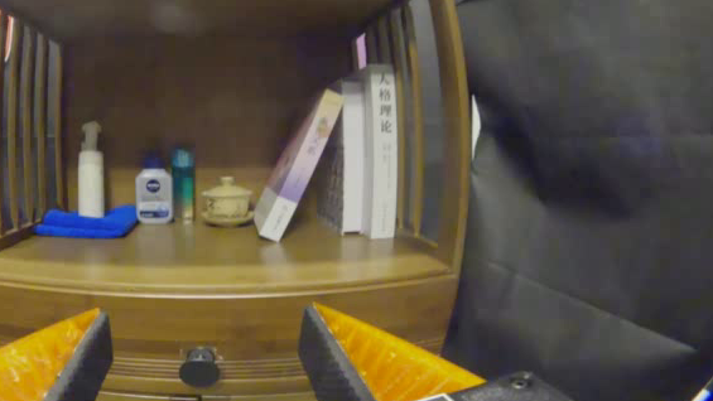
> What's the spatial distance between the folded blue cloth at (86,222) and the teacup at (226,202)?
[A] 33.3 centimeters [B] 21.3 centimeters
B
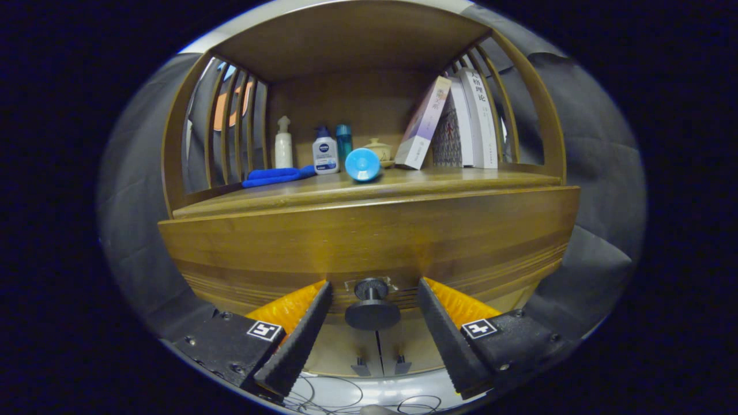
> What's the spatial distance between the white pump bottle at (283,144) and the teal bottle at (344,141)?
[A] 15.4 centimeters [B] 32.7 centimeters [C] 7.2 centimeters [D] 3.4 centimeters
A
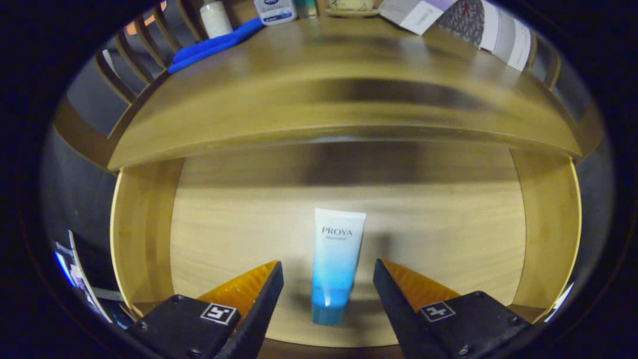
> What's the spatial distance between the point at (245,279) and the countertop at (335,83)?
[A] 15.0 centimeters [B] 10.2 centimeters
A
